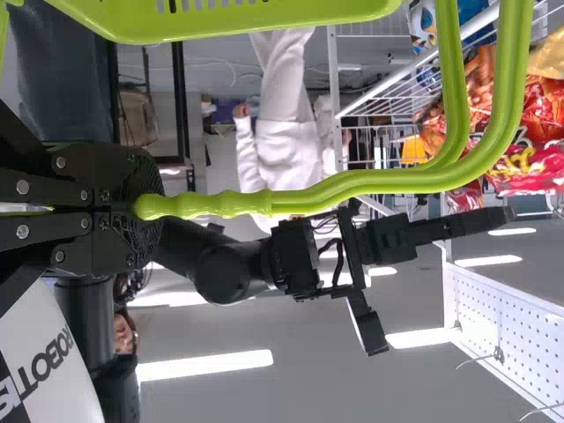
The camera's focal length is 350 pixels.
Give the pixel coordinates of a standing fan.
no standing fan in this image
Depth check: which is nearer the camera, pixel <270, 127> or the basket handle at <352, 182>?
the basket handle at <352, 182>
